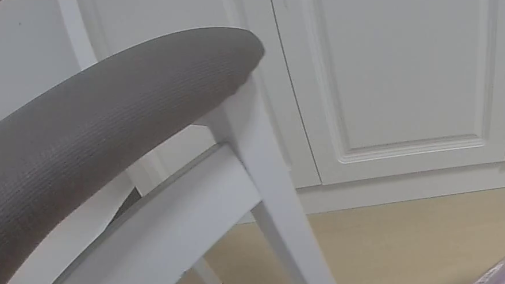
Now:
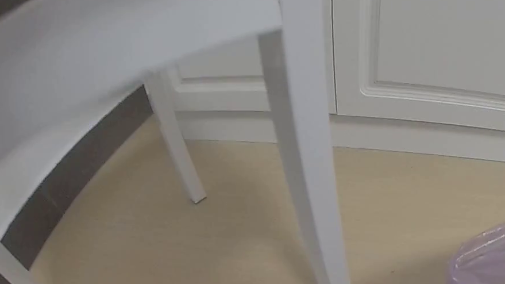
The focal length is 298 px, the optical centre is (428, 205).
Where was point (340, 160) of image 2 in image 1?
[335, 224]
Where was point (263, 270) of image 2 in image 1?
out of view
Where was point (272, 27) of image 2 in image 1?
[255, 203]
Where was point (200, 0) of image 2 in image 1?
[202, 215]
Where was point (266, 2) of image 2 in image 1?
[246, 189]
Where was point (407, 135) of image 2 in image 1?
[390, 188]
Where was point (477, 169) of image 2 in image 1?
[460, 204]
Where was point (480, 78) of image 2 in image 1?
[442, 125]
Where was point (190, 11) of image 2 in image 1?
[199, 225]
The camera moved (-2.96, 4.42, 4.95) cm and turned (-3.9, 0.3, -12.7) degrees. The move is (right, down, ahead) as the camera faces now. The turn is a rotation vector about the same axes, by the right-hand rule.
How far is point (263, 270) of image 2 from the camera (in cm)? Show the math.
In image 1: out of view, so can't triangulate
Depth by eye ≈ 39.7 cm
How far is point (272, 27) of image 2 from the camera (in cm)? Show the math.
In image 1: (255, 203)
Lens distortion: too large to triangulate
Depth by eye ≈ 11.0 cm
